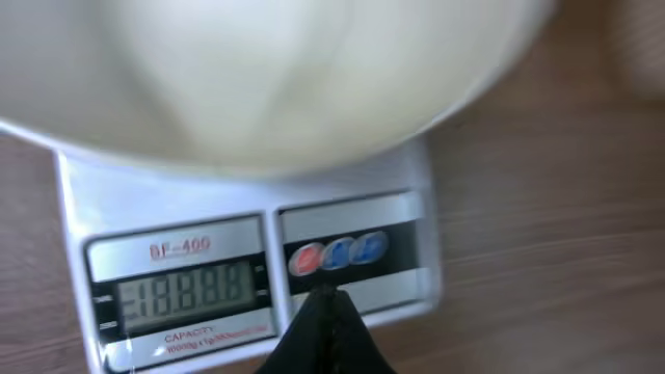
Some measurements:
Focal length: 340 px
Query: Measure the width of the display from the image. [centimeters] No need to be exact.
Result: 2
